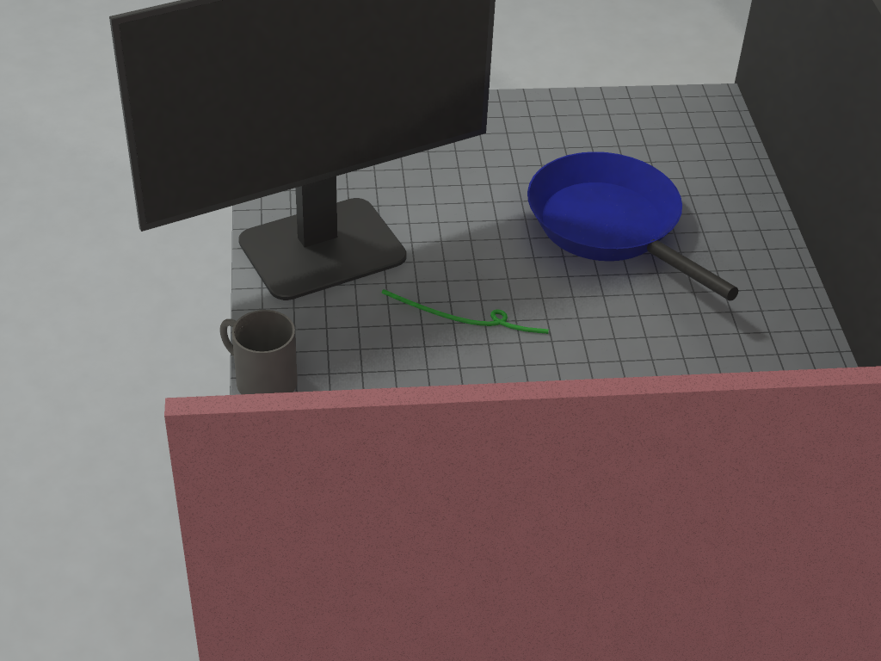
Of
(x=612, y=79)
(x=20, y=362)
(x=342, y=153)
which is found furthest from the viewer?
(x=612, y=79)

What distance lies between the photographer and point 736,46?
4.07 m

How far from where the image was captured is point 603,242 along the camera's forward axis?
221.0 centimetres

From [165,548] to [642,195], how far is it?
1138mm

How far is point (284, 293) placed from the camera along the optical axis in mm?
2091

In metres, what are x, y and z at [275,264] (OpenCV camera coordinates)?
(-0.245, -0.098, 2.136)

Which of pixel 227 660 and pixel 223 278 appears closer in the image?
pixel 227 660

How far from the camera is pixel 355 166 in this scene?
82.60 inches

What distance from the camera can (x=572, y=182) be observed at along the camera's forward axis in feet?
7.57

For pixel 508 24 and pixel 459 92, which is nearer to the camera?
pixel 459 92

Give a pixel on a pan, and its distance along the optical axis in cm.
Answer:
(613, 212), 226.4 cm

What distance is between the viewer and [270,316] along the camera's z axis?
1.94 meters

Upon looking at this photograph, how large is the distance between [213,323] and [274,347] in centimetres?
122.6

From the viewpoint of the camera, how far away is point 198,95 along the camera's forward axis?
6.185 feet

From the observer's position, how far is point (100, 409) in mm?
2979

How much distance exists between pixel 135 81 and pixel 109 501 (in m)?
1.20

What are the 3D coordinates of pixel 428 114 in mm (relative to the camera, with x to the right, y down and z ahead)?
(-17, -315, 2101)

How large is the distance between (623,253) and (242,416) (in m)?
1.09
